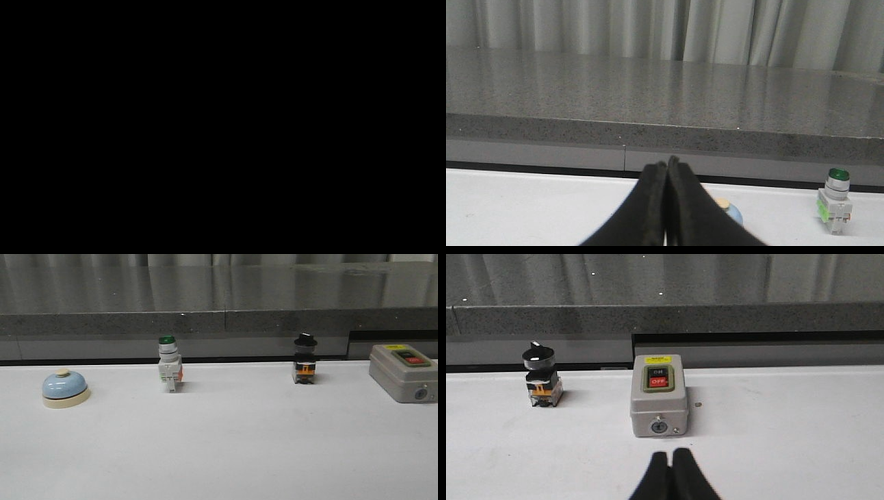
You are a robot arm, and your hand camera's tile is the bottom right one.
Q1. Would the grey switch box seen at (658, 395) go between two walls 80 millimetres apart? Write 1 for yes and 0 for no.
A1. 1

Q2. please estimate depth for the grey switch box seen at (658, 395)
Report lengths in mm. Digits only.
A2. 376

